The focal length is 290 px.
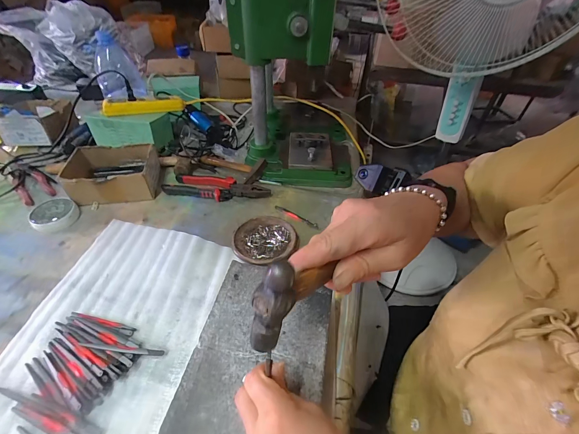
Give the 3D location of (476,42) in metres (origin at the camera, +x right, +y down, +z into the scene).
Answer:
(0.361, -0.335, 0.555)

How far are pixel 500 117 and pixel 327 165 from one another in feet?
7.29

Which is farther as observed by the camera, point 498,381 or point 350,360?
point 350,360

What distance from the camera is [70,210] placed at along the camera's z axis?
557 millimetres

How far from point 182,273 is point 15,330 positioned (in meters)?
0.23

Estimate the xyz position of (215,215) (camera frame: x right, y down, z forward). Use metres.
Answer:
(-0.149, -0.003, 0.582)

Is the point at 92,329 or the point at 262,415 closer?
the point at 262,415

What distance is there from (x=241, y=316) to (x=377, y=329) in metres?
0.23

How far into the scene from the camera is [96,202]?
59.6cm

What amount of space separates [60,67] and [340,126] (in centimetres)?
100.5

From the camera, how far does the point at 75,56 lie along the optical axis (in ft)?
3.16

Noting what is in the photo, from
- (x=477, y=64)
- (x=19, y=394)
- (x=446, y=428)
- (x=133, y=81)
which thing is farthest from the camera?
(x=133, y=81)

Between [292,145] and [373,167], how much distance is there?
0.41 metres

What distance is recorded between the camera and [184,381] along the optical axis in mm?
310

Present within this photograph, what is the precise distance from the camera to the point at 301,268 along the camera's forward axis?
0.645 feet

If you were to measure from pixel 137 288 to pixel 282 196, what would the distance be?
31.7 cm

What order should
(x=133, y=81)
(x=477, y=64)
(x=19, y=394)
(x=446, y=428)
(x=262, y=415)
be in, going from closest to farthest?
1. (x=262, y=415)
2. (x=446, y=428)
3. (x=19, y=394)
4. (x=477, y=64)
5. (x=133, y=81)

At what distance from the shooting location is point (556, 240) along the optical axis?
8.37 inches

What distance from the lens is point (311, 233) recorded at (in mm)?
535

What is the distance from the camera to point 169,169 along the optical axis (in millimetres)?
682

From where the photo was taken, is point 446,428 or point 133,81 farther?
point 133,81

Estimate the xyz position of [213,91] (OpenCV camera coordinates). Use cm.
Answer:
(-28.4, -46.9, 107.7)

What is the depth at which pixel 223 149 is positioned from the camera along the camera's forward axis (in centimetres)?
72.1
